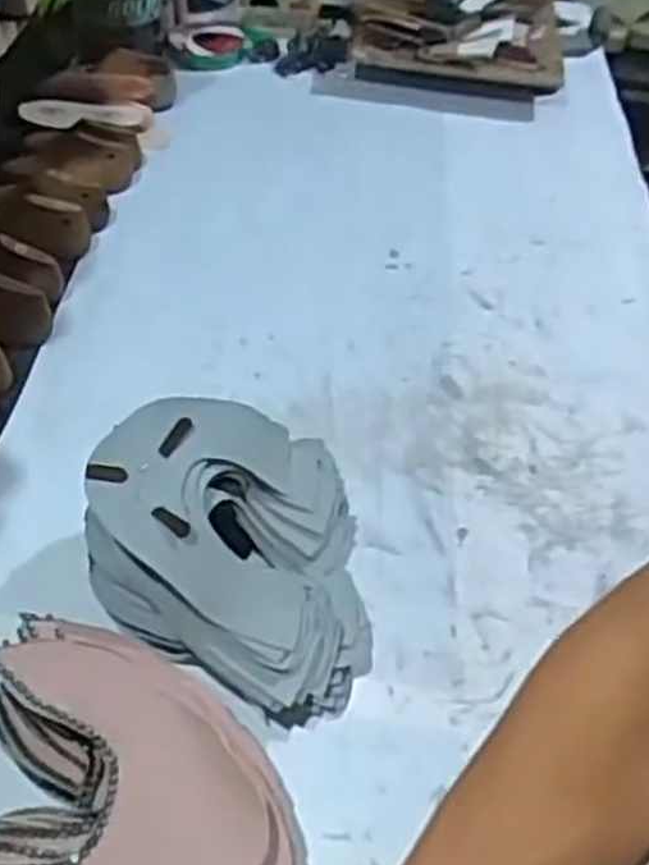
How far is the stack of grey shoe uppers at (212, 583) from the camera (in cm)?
66.7
